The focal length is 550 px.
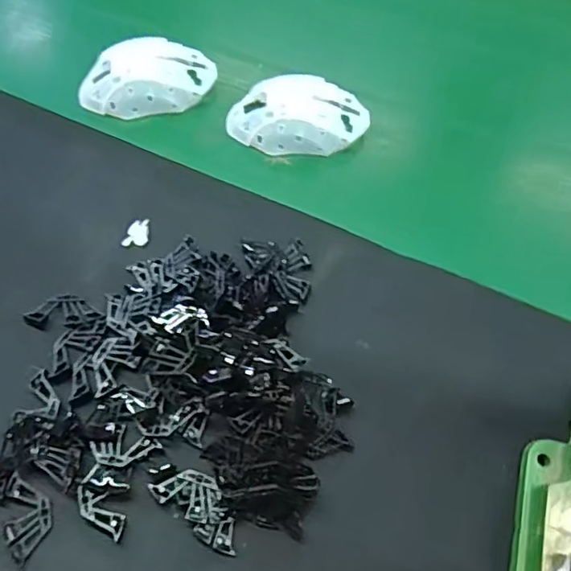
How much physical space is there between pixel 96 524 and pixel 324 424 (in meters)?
0.145

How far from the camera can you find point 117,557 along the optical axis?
0.321 m

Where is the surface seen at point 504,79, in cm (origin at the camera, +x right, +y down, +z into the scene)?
(32.6, -30.7, 82.0)

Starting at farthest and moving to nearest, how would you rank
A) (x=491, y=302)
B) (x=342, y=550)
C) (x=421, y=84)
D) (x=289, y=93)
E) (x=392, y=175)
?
(x=392, y=175) → (x=421, y=84) → (x=289, y=93) → (x=491, y=302) → (x=342, y=550)

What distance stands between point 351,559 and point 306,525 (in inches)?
1.25

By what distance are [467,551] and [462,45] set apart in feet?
2.463

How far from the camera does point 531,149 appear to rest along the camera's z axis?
2.693ft

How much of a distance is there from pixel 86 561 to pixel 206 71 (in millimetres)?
388

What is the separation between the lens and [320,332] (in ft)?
1.244

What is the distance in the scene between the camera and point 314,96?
0.448 m

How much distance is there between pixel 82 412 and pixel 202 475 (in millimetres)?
87

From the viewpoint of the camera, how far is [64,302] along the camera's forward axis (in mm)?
383

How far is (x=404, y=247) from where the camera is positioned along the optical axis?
3.275ft

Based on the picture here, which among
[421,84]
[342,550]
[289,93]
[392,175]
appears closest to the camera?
[342,550]

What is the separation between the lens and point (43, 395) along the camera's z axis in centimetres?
35.1

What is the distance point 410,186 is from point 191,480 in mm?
769

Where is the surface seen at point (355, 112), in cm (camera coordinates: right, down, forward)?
(5.9, -14.4, 45.9)

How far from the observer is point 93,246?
1.336 feet

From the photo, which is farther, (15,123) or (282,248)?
(15,123)

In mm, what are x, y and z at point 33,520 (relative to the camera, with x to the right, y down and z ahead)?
(-148, 138, 324)

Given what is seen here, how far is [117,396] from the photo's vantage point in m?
0.355

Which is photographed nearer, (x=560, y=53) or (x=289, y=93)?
(x=289, y=93)
